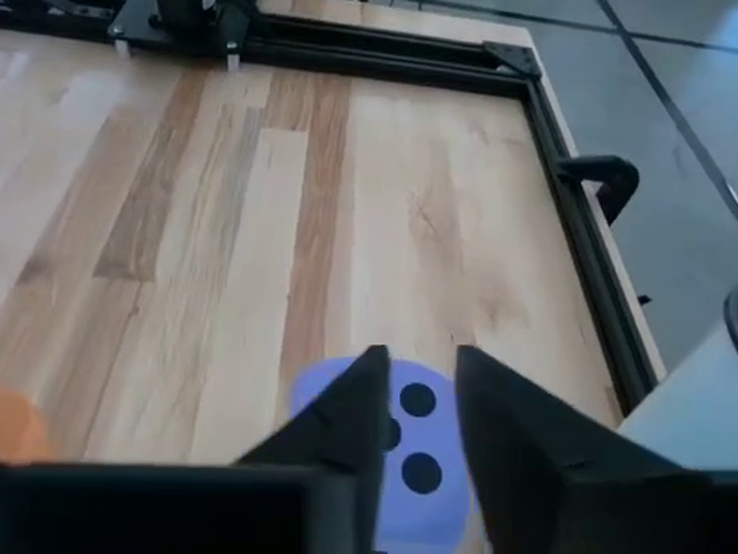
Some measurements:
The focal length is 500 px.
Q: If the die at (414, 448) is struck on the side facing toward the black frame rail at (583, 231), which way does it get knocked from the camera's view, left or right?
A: left
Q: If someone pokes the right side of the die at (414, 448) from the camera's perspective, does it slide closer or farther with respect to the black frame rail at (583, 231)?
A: farther
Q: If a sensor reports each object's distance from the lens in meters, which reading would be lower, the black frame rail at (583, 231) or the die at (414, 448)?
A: the die
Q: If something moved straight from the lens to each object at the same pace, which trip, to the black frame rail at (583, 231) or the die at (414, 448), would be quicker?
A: the die
